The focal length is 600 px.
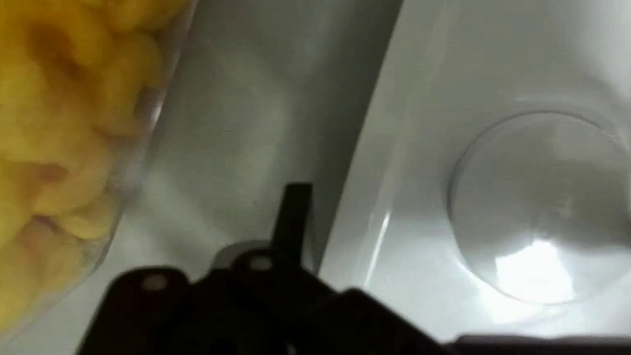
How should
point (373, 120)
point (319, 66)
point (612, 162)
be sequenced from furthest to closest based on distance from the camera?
point (319, 66) → point (373, 120) → point (612, 162)

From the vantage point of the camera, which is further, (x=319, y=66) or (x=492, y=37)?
(x=319, y=66)

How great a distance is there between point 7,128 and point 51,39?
24mm

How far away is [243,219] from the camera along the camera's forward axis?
8.63 inches

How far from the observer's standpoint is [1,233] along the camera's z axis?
0.158m

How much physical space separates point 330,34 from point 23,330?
0.167 m

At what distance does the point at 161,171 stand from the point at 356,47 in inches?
3.27

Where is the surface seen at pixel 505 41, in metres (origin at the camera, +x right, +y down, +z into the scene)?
(0.058, -0.041, 0.175)

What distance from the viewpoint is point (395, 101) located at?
175mm

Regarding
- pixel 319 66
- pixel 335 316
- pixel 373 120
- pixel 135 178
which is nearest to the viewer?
pixel 335 316

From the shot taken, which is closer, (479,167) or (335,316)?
(335,316)

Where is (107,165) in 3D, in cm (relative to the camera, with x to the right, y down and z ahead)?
(-6.5, -0.4, 19.5)

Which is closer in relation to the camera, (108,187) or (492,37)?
(492,37)

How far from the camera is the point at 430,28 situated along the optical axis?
0.167 m

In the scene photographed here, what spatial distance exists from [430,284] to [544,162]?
0.200 ft

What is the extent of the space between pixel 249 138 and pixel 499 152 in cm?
8.8

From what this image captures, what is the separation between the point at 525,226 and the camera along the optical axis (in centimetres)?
16.5

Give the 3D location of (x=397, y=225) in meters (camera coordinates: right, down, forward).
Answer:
(0.027, 0.015, 0.192)

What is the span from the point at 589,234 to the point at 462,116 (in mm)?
50

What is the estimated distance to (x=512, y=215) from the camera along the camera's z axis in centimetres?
16.6

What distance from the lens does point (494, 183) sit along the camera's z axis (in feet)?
0.545

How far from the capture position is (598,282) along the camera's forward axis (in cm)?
16.3

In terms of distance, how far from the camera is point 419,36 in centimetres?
16.8
